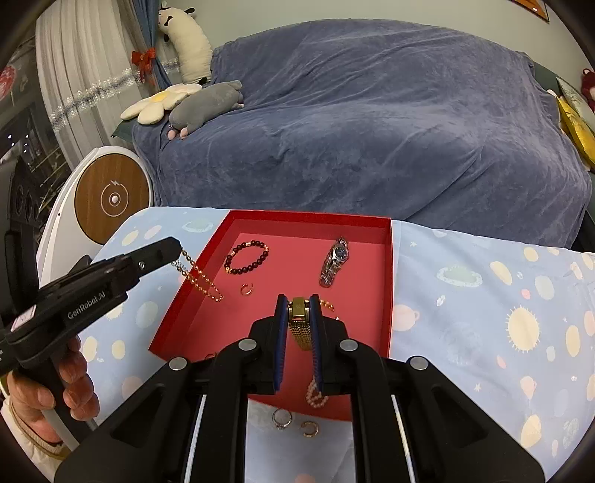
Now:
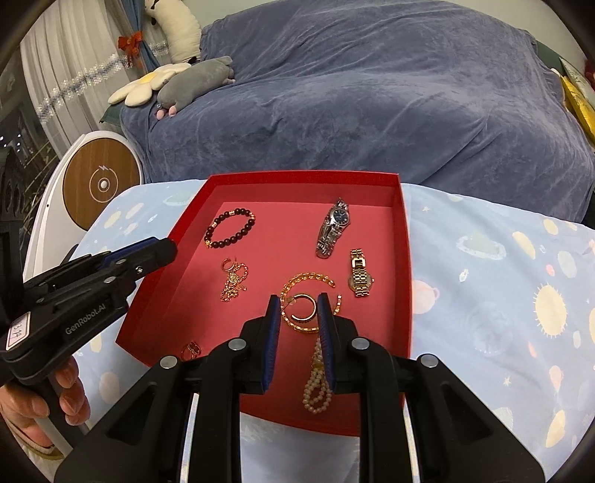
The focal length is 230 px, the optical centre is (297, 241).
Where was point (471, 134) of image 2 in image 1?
[465, 165]
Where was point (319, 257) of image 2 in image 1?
[322, 286]
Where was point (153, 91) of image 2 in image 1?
[165, 111]
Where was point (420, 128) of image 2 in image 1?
[417, 161]
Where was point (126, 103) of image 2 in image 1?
[139, 120]
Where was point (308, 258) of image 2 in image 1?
[313, 287]
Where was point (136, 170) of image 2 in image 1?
[146, 188]
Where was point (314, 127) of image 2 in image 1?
[318, 159]
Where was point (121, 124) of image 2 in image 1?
[133, 141]
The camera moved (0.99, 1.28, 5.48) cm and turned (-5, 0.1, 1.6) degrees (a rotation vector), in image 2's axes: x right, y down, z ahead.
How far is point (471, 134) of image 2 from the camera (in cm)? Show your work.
Match in image 1: (465, 165)
Lens distortion: too large to triangulate
Depth by eye ~ 47.8 cm
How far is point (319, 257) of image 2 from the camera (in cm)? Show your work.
Match in image 1: (322, 286)
Lens distortion: small
Corrected for the turn = (322, 286) rotated by (5, -0.1, -1.6) degrees = (322, 265)
Disparity in y = 265 - 257 = 8 px, too small to triangulate
Depth by eye ~ 23.5 cm
